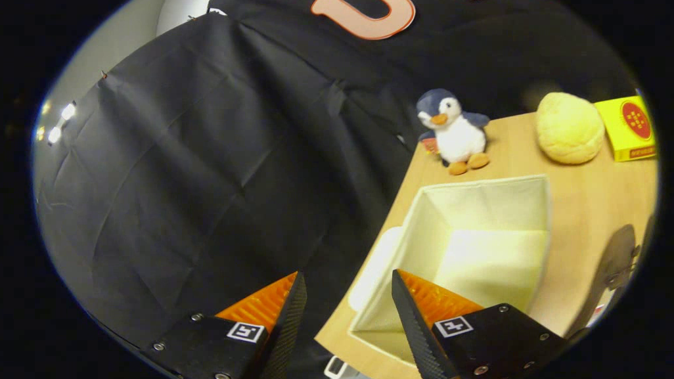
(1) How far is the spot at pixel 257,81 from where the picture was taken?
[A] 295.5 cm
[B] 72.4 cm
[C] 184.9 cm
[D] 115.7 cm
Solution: B
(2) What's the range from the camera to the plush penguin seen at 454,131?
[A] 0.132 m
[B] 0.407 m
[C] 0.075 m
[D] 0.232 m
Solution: B
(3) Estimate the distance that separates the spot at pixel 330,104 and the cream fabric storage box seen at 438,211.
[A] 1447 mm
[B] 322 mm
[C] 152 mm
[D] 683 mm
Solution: D
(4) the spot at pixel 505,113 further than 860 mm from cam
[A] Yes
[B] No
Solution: B
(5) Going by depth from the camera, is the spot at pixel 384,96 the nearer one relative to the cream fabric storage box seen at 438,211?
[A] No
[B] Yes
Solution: A
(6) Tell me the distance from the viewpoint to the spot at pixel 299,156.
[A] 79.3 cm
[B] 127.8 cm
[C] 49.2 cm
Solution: A
